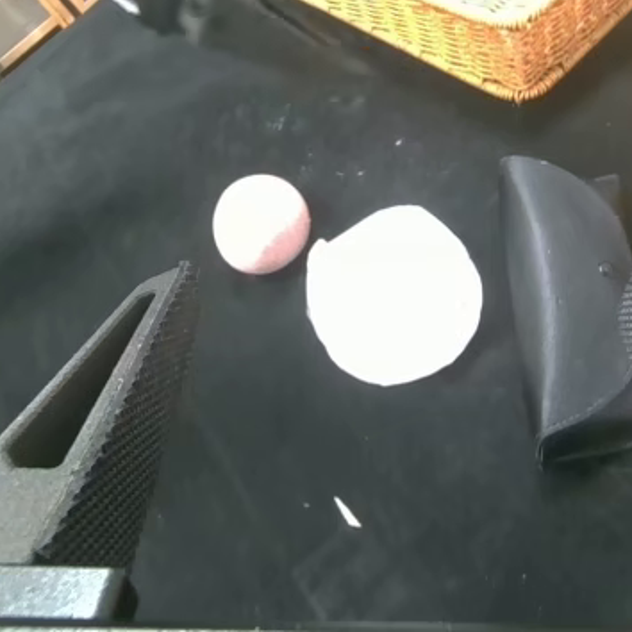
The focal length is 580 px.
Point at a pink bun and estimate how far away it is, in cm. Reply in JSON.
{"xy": [259, 224], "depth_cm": 38.6}
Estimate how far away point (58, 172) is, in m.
0.563
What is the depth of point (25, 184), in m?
0.571
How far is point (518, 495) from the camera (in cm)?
29.1
